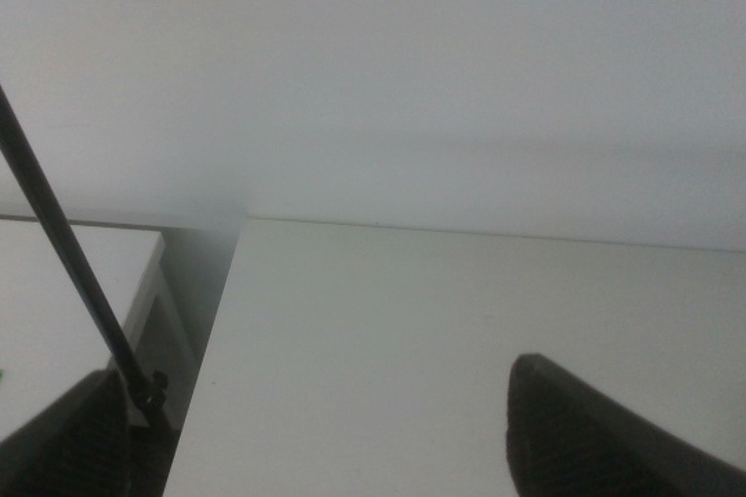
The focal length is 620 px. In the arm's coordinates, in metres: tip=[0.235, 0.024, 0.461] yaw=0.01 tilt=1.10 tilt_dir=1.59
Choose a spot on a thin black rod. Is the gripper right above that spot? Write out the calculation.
Thin black rod: pixel (43, 207)
Where the gripper would land: below the image
Error right in the image ≈ -0.187 m
Error up in the image ≈ 0.255 m
Image right, in the arm's axes = (cos(yaw), sin(yaw)) = (cos(0.01), sin(0.01)) = (1.000, 0.010)
Image up, in the arm's axes = (-sin(yaw), cos(yaw)) = (-0.010, 1.000)
Move = error right × image right + error up × image up = -0.187 × (1.000, 0.010) + 0.255 × (-0.010, 1.000) = (-0.190, 0.253) m
Target = tip + move = (0.235, 0.024) + (-0.190, 0.253) = (0.045, 0.277) m
Length of the move = √((-0.190)² + 0.253²) = 0.316 m
Lined up (within 0.02 m)? 0.316 ≥ 0.02, so no
